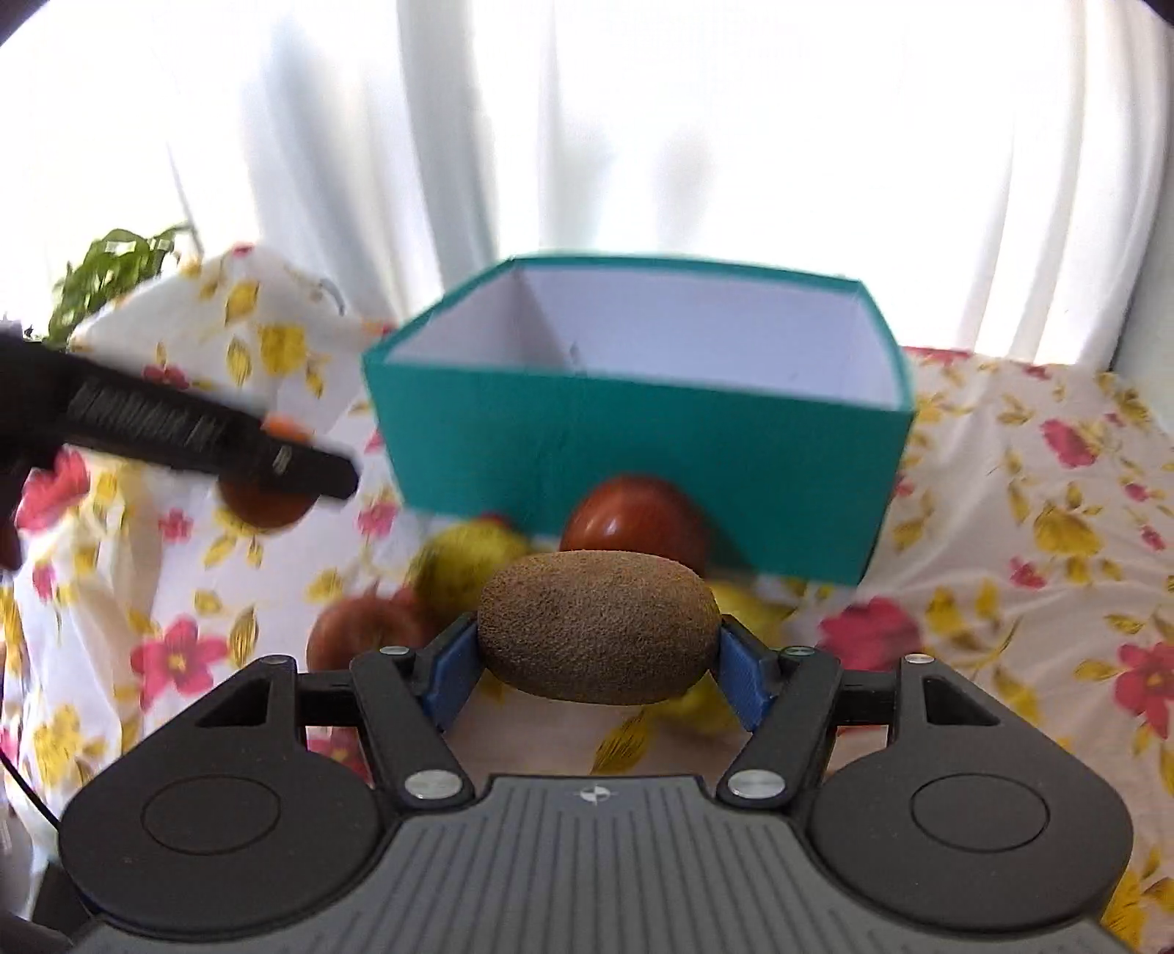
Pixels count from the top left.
(1) If the flowered cloth at (1027, 514) swapped spots with whatever lies at the centre of the frame, would the centre item head right or left?
Solution: right
(2) Someone ordered these by distance from the lens, farthest first: the brown kiwi, then the red apple. Is that wrong or correct?
Solution: wrong
(3) If this were one lens of a stereo pair, which would show the smaller disparity between left and right images: the brown kiwi or the red apple?
Solution: the red apple
(4) Which half of the photo should I crop off to remove the part of the flowered cloth at (1027, 514), left or right?
Solution: right
